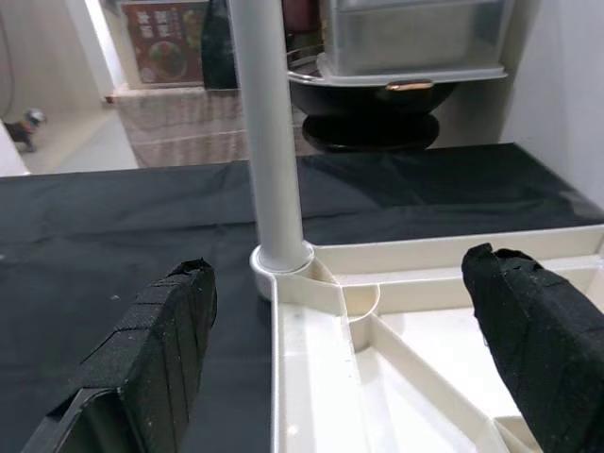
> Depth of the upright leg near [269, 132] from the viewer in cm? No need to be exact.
28 centimeters.
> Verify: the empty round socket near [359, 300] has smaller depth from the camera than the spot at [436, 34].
Yes.
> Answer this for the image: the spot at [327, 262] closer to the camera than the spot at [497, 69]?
Yes.
